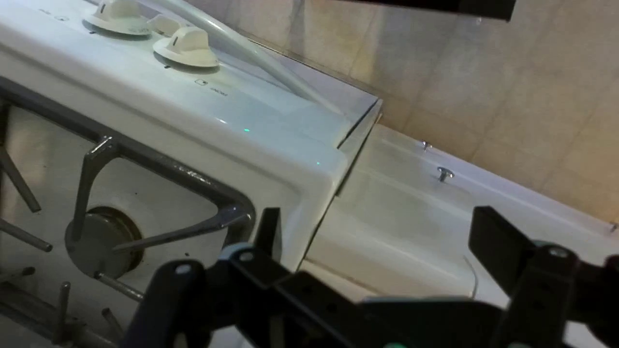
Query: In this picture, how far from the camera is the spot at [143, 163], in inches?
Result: 11.0 inches.
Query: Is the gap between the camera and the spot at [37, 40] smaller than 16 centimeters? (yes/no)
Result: No.
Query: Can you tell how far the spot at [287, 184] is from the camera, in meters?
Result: 0.262 meters.
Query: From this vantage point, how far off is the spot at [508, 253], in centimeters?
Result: 13.1 centimeters.
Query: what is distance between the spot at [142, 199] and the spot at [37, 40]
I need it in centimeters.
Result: 14.6 centimeters.
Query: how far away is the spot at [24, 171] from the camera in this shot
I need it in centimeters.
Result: 33.7 centimeters.
